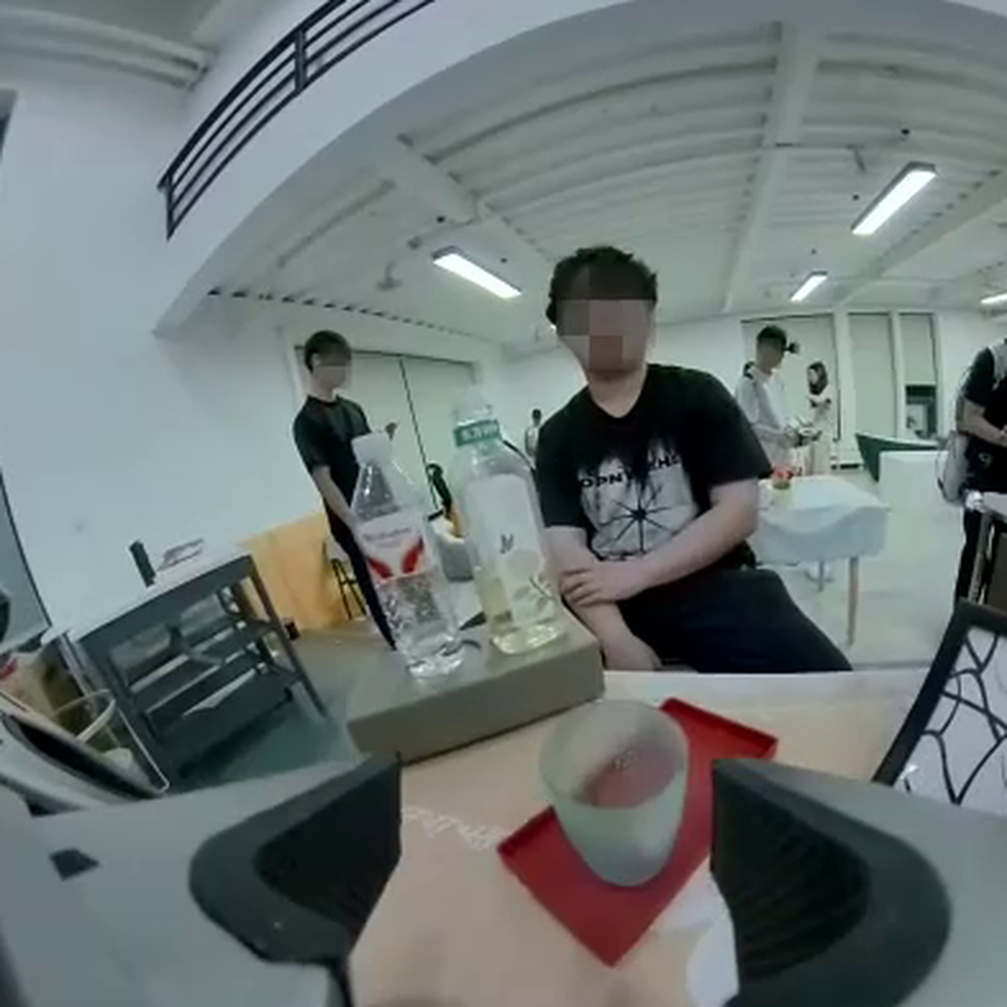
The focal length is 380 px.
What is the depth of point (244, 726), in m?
1.464
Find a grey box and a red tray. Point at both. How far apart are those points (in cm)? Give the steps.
Grey box: at (411, 718), depth ≈ 31.3 cm
Red tray: at (605, 916), depth ≈ 17.5 cm
Gap across the image ≈ 16.7 cm
Depth gap = 31.3 − 17.5 = 13.8 cm
Distance = √(gap across the image² + depth gap²) = √(16.7² + 13.8²) = 21.7 cm
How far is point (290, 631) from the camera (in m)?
2.530
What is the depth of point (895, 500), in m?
2.957
